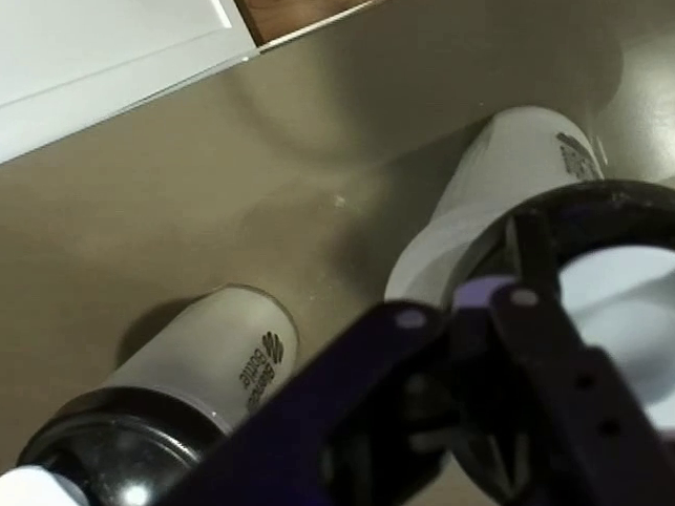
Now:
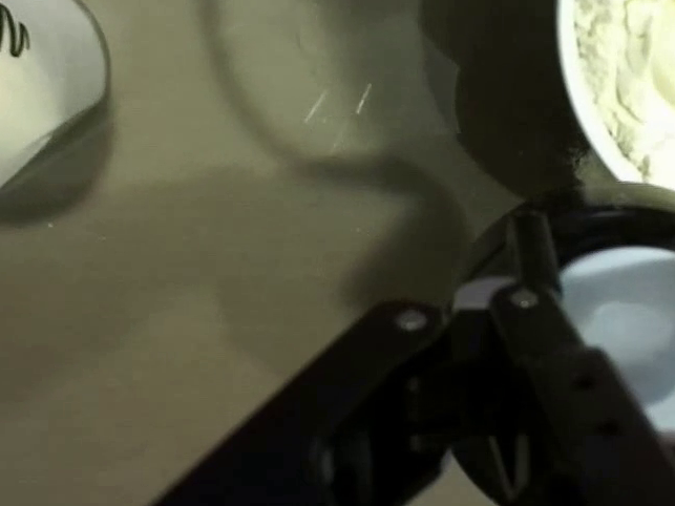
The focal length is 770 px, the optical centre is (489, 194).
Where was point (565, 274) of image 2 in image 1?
moved
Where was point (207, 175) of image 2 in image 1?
hidden
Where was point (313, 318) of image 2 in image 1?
out of view
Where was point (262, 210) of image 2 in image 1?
out of view
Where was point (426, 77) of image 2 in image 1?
out of view
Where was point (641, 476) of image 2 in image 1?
on the gripper
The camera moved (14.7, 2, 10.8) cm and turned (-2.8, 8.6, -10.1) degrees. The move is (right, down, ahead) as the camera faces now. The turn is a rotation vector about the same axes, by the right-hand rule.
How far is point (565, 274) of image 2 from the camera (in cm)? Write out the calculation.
In image 1: it moved, so can't triangulate
Depth ≈ 15.6 cm
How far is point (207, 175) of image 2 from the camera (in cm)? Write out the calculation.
In image 1: hidden, so can't triangulate
Depth ≈ 32.4 cm
